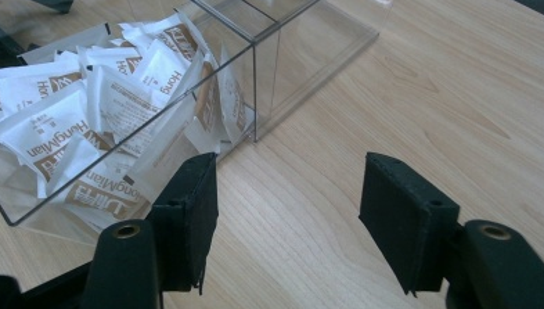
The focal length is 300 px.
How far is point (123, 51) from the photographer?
219mm

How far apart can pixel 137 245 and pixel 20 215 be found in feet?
0.40

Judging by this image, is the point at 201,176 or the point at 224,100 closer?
the point at 201,176

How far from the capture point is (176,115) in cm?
18.2

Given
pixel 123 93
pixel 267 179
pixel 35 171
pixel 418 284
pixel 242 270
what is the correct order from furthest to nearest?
pixel 267 179 → pixel 242 270 → pixel 123 93 → pixel 35 171 → pixel 418 284

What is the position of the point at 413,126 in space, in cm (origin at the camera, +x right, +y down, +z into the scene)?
(12.6, -2.5, 27.2)

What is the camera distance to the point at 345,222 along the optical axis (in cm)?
22.9

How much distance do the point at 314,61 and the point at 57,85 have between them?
218 mm

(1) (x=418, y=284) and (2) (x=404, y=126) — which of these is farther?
(2) (x=404, y=126)

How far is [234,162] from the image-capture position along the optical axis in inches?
9.77

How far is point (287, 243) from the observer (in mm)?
220

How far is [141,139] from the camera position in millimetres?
173

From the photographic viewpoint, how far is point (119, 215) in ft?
0.60

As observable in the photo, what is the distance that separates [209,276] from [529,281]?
189mm

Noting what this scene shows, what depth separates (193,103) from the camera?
191mm

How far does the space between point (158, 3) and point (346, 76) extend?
0.18m

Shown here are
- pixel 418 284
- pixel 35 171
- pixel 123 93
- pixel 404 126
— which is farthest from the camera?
pixel 404 126

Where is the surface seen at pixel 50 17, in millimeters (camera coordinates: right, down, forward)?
(-239, -148, 317)

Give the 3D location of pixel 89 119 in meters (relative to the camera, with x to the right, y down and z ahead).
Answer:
(-0.102, -0.019, 0.165)

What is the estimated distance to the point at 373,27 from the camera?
0.33m

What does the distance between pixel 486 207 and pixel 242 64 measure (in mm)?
219

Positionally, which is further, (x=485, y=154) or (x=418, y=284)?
(x=485, y=154)

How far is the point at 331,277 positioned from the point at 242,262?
0.06 meters
